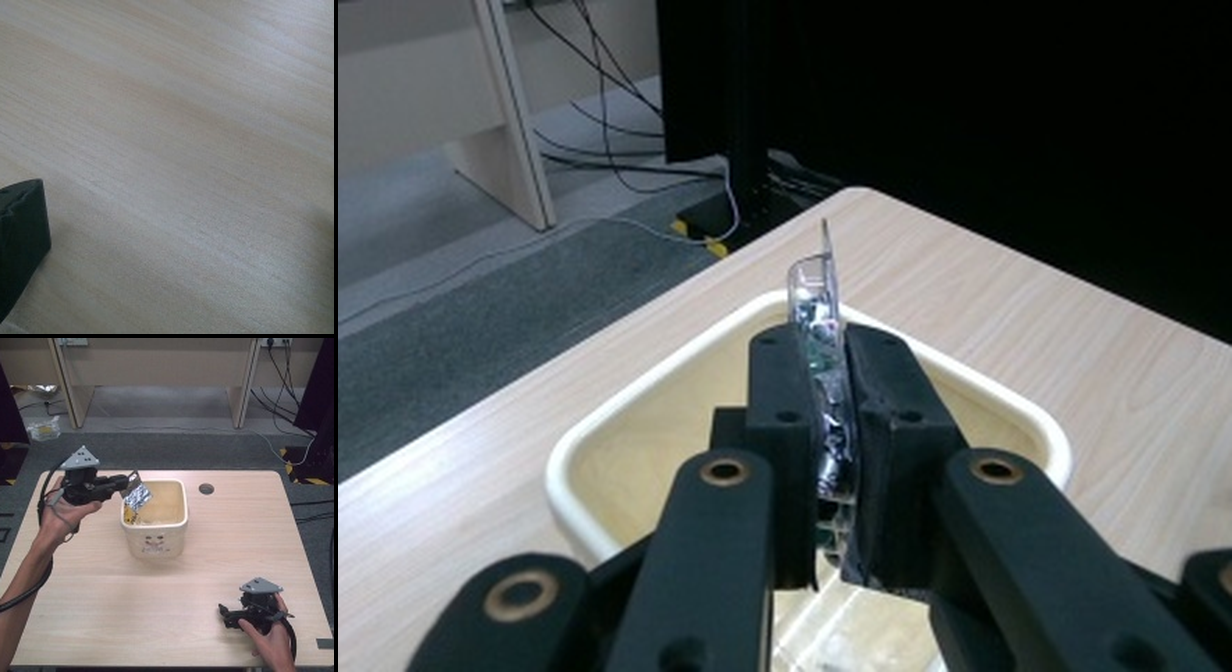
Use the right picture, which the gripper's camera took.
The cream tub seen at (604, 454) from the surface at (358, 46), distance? 1.461 metres
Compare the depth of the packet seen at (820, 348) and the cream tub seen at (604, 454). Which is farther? the cream tub
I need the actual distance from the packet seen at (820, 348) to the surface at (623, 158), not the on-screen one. 2.157 metres
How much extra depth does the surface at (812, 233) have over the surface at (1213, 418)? 0.152 metres
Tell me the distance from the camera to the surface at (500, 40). 1.443 metres
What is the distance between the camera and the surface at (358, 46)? 1.256 metres
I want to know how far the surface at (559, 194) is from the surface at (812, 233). 1.571 metres
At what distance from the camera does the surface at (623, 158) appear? 2.101 metres
